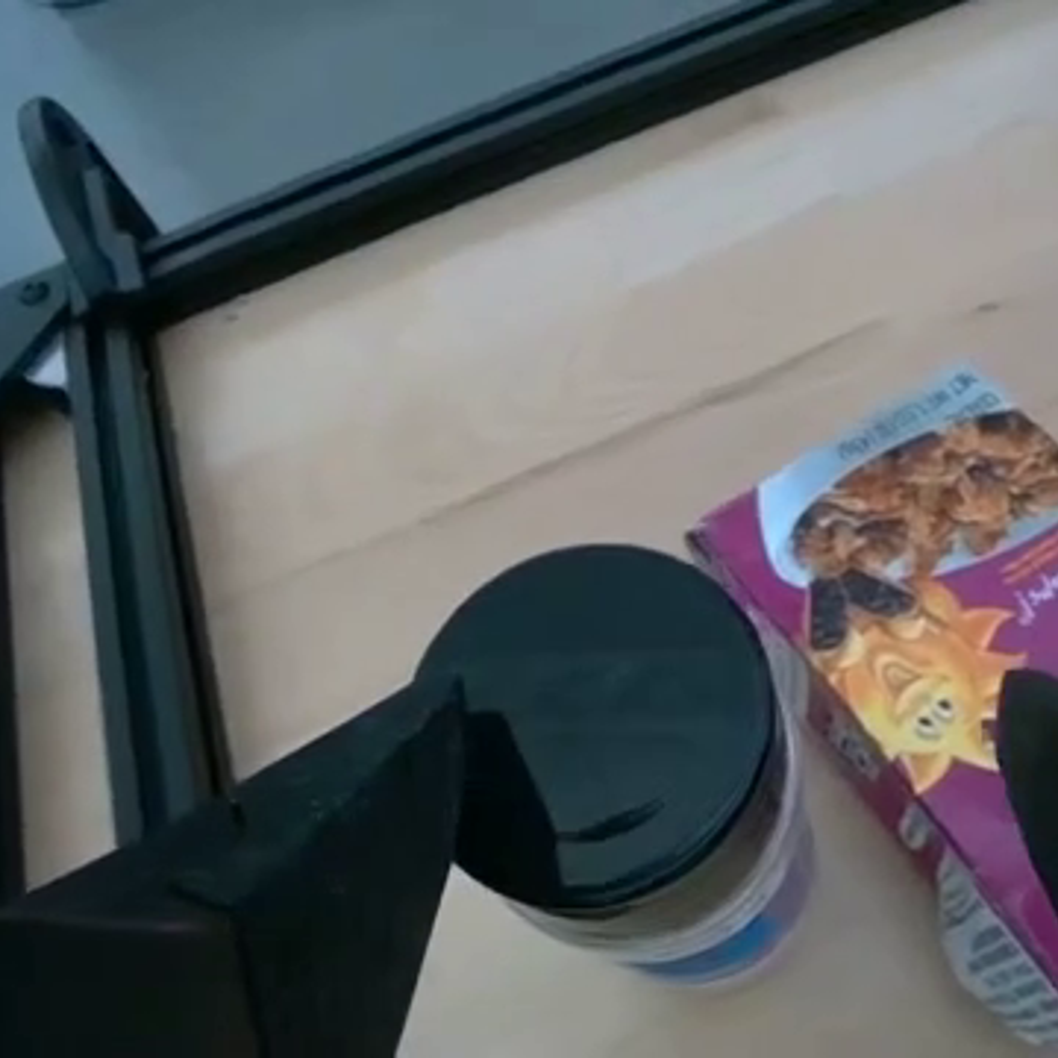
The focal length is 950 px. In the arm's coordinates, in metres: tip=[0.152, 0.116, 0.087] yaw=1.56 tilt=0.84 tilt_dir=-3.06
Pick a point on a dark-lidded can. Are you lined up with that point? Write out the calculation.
Dark-lidded can: pixel (633, 818)
Going straight down, the gripper lands at: (724, 703)
Error right in the image ~ -0.011 m
Error up in the image ~ -0.013 m
Image right, in the arm's axes = (cos(yaw), sin(yaw)) = (cos(1.56), sin(1.56)) = (0.011, 1.000)
Image up, in the arm's axes = (-sin(yaw), cos(yaw)) = (-1.000, 0.011)
Move = error right * image right + error up * image up = -0.011 * (0.011, 1.000) + (-0.013) * (-1.000, 0.011) = (0.013, -0.011) m
Goal = tip + move = (0.152, 0.116) + (0.013, -0.011) = (0.165, 0.105) m
Length of the move = sqrt(0.013**2 + (-0.011)**2) = 0.017 m
Lined up (within 0.02 m)? 0.017 < 0.02, so yes
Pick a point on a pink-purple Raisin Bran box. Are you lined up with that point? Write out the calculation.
Pink-purple Raisin Bran box: pixel (938, 556)
Going straight down, the gripper lands at: (724, 703)
Error right in the image ~ 0.042 m
Error up in the image ~ 0.050 m
Image right, in the arm's axes = (cos(yaw), sin(yaw)) = (cos(1.56), sin(1.56)) = (0.011, 1.000)
Image up, in the arm's axes = (-sin(yaw), cos(yaw)) = (-1.000, 0.011)
Move = error right * image right + error up * image up = 0.042 * (0.011, 1.000) + 0.050 * (-1.000, 0.011) = (-0.050, 0.043) m
Goal = tip + move = (0.152, 0.116) + (-0.050, 0.043) = (0.102, 0.159) m
Length of the move = sqrt((-0.050)**2 + 0.043**2) = 0.066 m
Lined up (within 0.02 m)? 0.066 >= 0.02, so no
